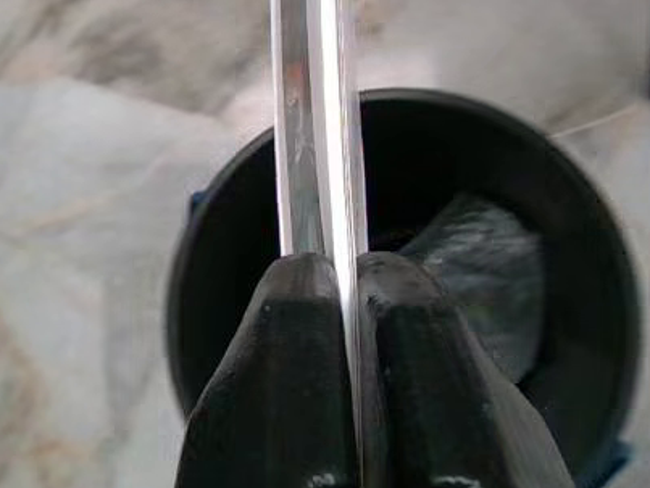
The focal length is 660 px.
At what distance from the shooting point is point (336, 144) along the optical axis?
100 mm

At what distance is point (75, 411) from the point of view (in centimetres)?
77.6

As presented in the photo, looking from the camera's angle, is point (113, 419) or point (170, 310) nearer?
point (170, 310)

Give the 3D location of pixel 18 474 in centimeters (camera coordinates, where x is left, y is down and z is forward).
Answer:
(37.5, 28.2, 78.4)

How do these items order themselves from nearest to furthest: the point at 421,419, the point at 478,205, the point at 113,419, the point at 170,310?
the point at 421,419 < the point at 170,310 < the point at 478,205 < the point at 113,419

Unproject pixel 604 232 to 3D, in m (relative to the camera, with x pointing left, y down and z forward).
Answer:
(-0.169, -0.007, 0.405)

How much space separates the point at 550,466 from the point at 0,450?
2.882 feet

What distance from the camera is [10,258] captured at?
0.826 m

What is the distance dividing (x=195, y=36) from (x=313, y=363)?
81.2 centimetres

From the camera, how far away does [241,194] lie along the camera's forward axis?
0.451 meters

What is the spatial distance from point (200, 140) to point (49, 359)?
0.330 m

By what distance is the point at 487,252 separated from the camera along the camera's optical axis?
557 mm

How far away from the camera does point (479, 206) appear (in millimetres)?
553

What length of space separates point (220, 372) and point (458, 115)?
407 mm

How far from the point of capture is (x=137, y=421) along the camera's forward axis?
75.3 cm

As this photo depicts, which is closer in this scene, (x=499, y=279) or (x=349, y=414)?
(x=349, y=414)

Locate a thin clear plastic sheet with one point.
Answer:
(316, 52)

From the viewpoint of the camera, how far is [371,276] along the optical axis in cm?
8.6
